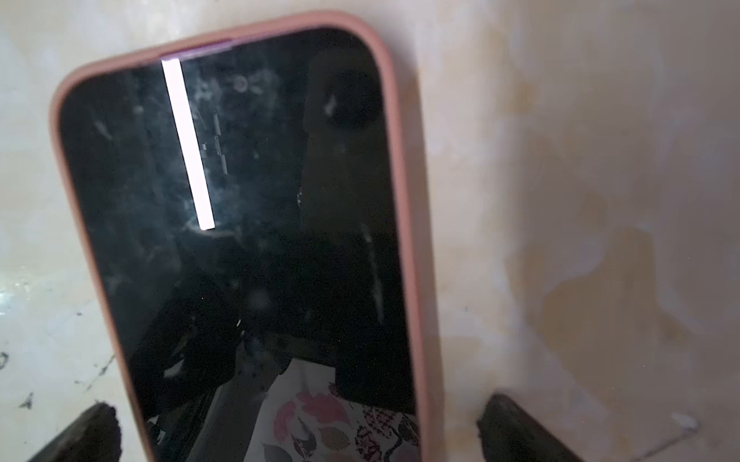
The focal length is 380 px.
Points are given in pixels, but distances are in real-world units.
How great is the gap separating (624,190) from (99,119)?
11.5 cm

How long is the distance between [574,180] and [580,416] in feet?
0.186

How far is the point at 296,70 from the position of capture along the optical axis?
0.070 metres

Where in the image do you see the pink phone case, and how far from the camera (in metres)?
(407, 235), 0.082 metres

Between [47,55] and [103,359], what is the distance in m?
0.078

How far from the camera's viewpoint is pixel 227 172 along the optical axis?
2.99 inches

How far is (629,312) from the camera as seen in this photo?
0.332 ft

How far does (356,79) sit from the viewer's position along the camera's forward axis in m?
0.071

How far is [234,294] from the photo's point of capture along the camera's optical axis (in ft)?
0.280

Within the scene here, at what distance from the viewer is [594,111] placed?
8.7 cm

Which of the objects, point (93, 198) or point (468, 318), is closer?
point (93, 198)

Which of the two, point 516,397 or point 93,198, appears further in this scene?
point 516,397

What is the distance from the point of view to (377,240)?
0.268ft

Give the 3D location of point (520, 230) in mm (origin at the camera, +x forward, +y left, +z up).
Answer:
(94, -33, 1)

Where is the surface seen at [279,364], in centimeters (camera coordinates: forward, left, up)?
(9.1, 2.3, -3.1)

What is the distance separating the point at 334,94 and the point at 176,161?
3.7cm

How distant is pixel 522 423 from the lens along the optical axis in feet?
0.297
